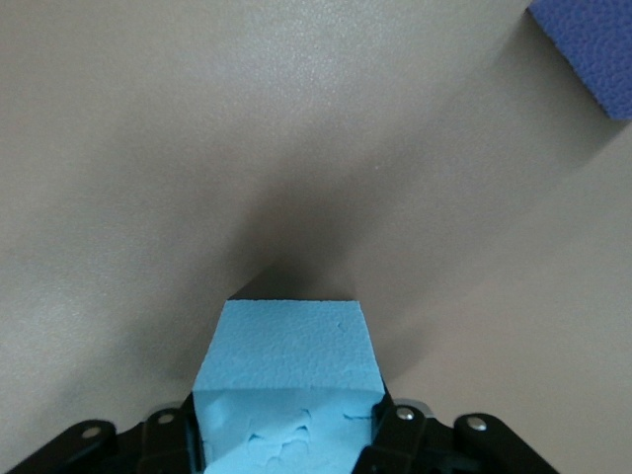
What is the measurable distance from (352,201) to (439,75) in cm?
5.9

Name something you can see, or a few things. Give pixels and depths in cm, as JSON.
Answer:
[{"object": "purple cube", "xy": [593, 48], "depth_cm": 13.0}, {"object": "light blue block", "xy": [285, 350], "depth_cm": 13.3}]

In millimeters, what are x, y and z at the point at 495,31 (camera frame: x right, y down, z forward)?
(67, -79, 143)

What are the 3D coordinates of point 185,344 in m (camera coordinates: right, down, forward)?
(-0.060, 0.048, 0.172)

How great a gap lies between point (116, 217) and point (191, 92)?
5.8 centimetres

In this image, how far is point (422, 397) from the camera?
7.56 inches

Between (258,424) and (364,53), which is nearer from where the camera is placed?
(258,424)

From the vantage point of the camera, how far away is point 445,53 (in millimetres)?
145

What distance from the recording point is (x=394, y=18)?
14.0 cm

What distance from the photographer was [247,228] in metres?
0.158

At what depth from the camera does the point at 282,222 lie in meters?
0.159

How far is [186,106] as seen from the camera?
142mm

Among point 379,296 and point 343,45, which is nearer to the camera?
point 343,45

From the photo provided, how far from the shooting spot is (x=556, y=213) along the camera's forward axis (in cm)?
16.8

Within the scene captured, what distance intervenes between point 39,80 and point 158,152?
0.047m

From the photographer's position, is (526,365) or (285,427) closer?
(285,427)

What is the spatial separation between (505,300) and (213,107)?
0.154 meters

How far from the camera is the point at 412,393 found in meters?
0.191
